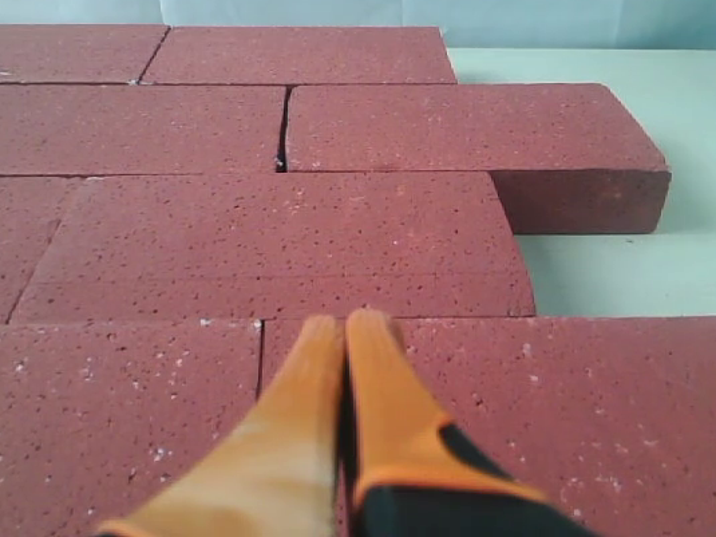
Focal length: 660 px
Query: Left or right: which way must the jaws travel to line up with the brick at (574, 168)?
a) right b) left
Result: a)
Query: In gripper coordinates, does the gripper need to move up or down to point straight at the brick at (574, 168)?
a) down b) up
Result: a)
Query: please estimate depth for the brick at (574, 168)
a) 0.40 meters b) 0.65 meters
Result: a)
